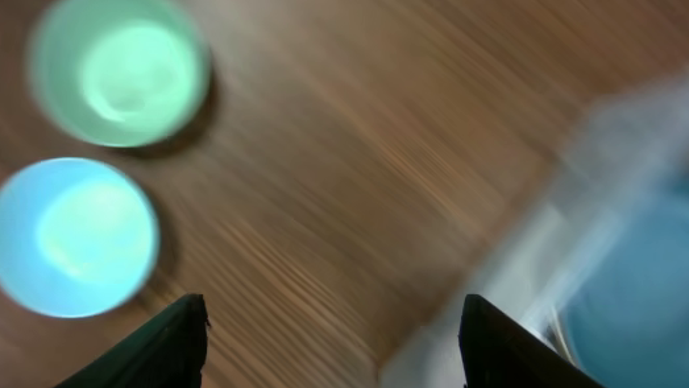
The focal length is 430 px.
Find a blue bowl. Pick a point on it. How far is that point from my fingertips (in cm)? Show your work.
Where the fingertips would meet: at (332, 315), depth ≈ 9.5 cm
Blue bowl: at (70, 242), depth ≈ 35.4 cm
Forward = object depth - fingertip depth = 35.4 - 9.5 = 25.9 cm
Right of the fingertips ≈ -22.1 cm
Down from the fingertips ≈ 3.2 cm
Straight-line distance = sqrt(forward^2 + right^2 + down^2) = sqrt(25.9^2 + (-22.1)^2 + 3.2^2) = 34.2 cm
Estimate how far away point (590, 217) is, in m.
0.396
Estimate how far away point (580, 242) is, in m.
0.392
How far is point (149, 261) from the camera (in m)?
0.349
